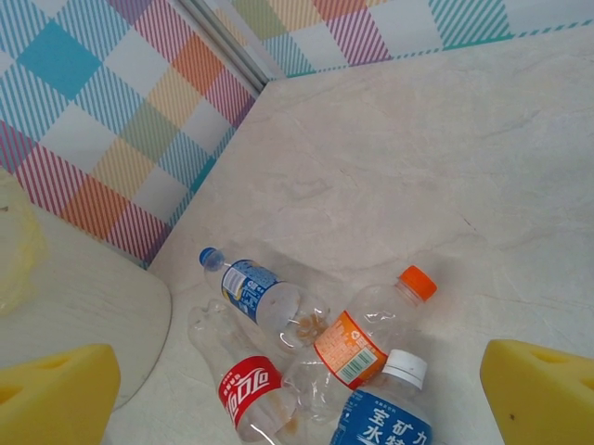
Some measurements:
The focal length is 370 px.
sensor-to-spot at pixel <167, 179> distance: 73.8 centimeters
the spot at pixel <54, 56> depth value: 57.7 centimeters
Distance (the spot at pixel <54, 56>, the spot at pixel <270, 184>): 40.3 centimeters
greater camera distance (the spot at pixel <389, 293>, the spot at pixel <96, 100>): the spot at pixel <96, 100>
